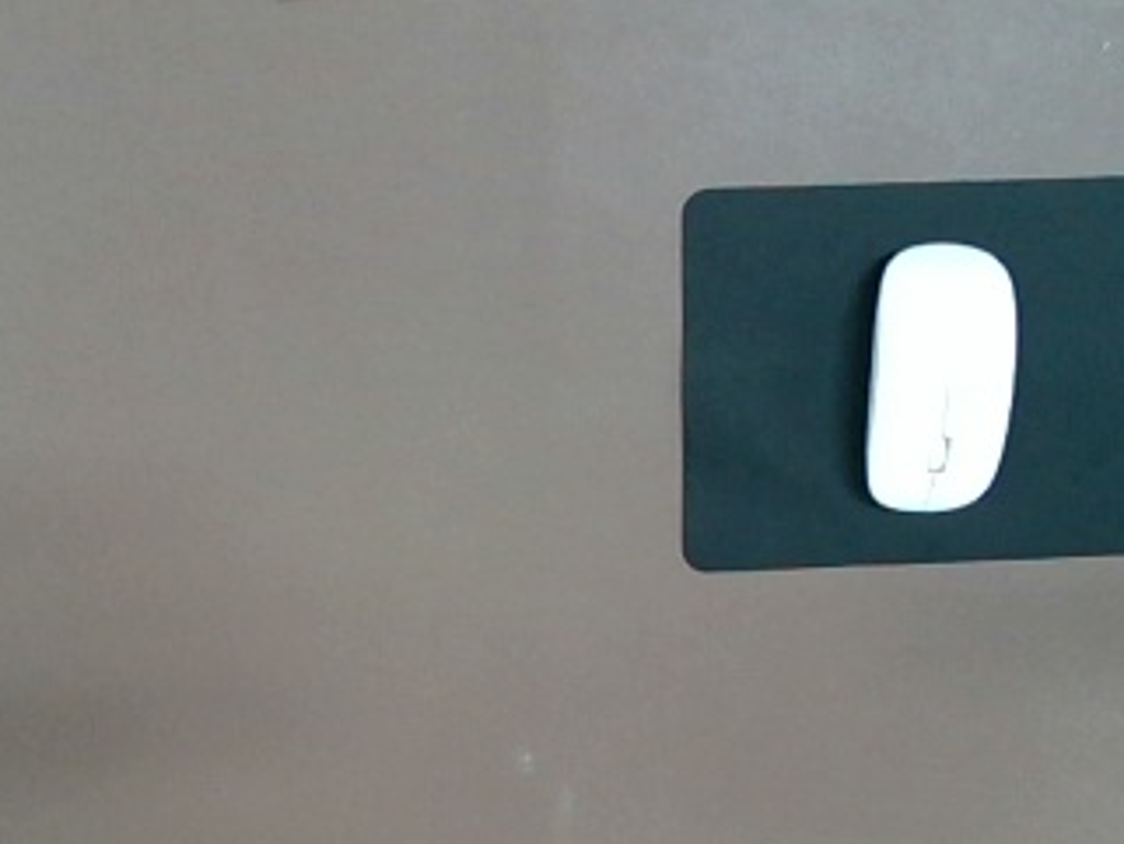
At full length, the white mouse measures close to 4.4 inches.
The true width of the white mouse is 2.3 inches.
